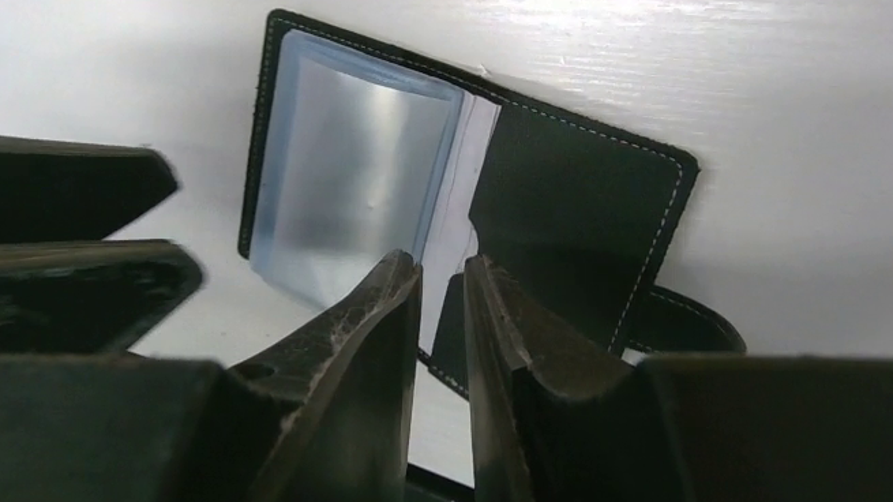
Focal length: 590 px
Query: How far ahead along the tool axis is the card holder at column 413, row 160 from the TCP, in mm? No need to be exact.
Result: About 54 mm
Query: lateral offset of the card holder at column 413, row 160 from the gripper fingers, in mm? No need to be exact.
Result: Left 10 mm
